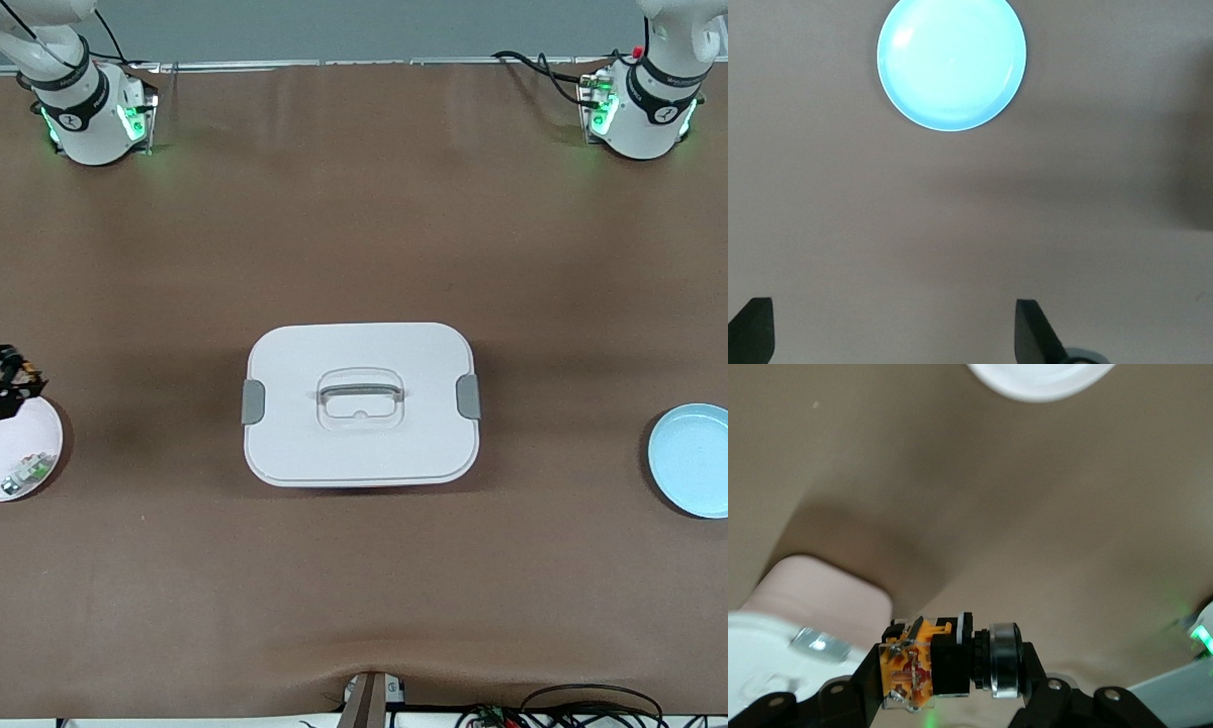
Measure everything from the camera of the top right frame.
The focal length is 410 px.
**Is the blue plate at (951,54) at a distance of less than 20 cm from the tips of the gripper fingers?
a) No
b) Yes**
a

